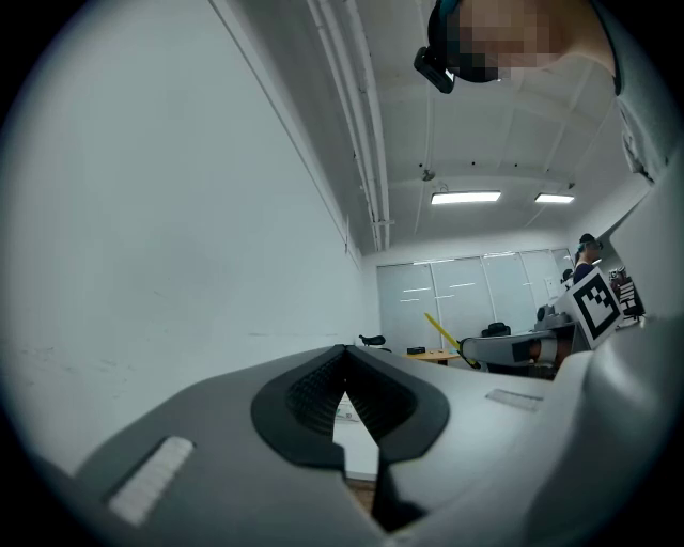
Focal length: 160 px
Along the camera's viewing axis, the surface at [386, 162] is 2.41 m out.
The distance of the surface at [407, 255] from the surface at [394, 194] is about 1.23 m.
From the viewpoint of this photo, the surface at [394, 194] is 2.88 m away.
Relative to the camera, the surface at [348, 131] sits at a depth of 1.84 m.
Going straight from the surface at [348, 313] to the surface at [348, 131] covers 2.45 m.
